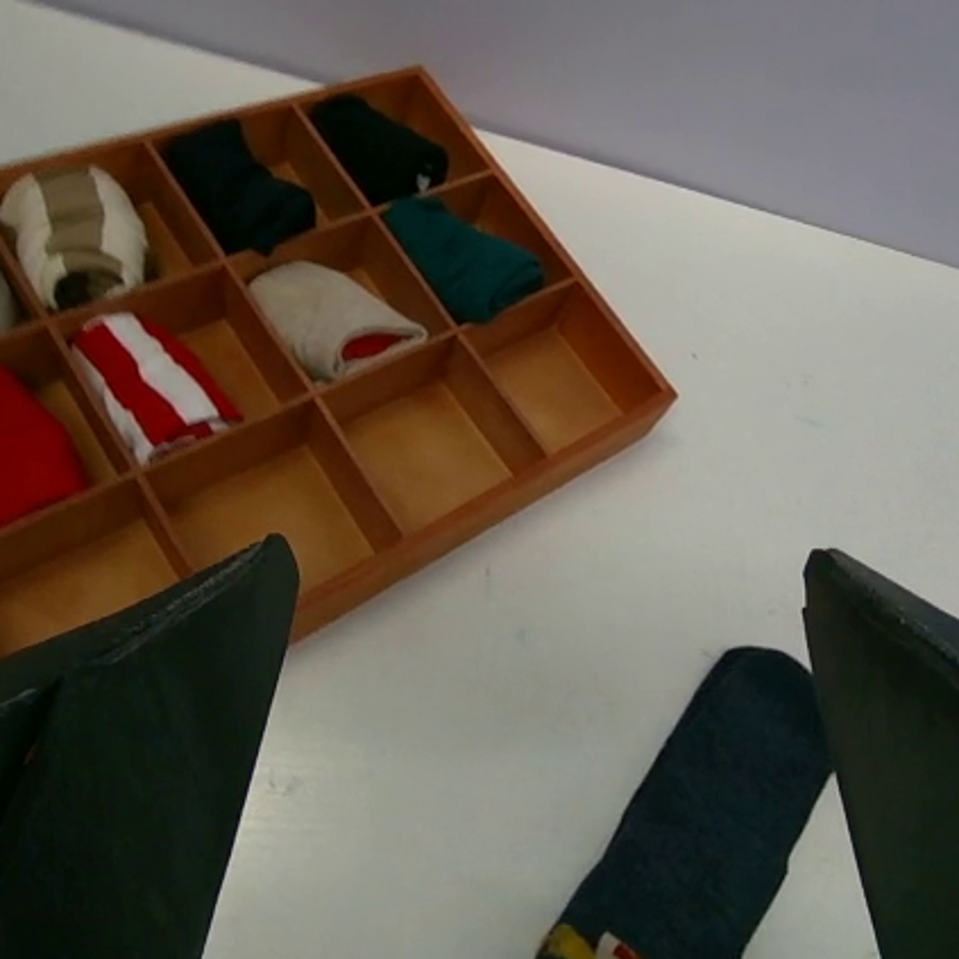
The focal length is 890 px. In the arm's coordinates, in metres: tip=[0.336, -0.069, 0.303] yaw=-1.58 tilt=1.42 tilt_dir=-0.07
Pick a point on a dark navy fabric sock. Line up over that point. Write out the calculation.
Dark navy fabric sock: pixel (683, 885)
Where the gripper would land: (340, 815)
Offset right in the picture ≈ 0.155 m
Offset up in the picture ≈ -0.024 m
Picture right, in the arm's axes = (cos(yaw), sin(yaw)) = (cos(-1.58), sin(-1.58)) = (-0.009, -1.000)
Picture up, in the arm's axes = (-sin(yaw), cos(yaw)) = (1.000, -0.009)
Move = offset right × picture right + offset up × picture up = 0.155 × (-0.009, -1.000) + (-0.024) × (1.000, -0.009) = (-0.025, -0.155) m
Target = tip + move = (0.336, -0.069) + (-0.025, -0.155) = (0.311, -0.224) m
Length of the move = √((-0.025)² + (-0.155)²) = 0.157 m
Already lined up (within 0.02 m)? 0.157 ≥ 0.02, so no
